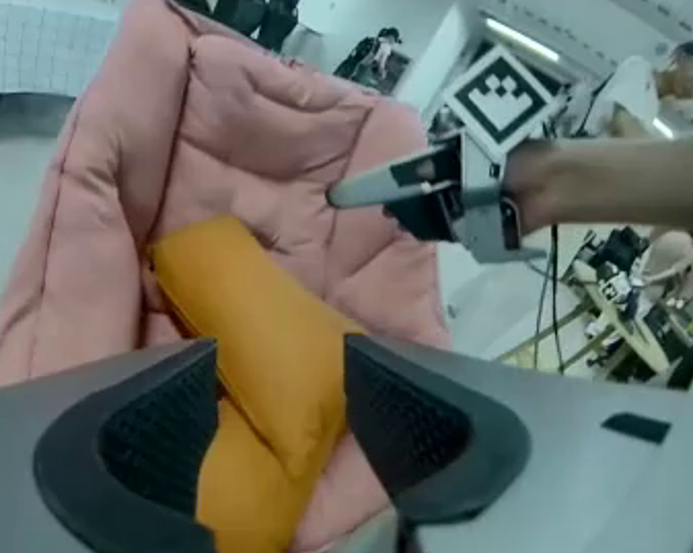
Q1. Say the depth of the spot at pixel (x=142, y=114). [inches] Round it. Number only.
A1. 13

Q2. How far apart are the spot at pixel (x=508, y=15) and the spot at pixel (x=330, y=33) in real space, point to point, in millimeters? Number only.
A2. 2424

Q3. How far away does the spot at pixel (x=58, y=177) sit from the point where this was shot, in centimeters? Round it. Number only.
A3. 24

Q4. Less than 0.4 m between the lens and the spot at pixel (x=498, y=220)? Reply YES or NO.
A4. YES.

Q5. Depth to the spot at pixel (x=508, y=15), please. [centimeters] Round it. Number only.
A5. 293

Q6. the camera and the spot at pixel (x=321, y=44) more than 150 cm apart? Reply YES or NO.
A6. YES.

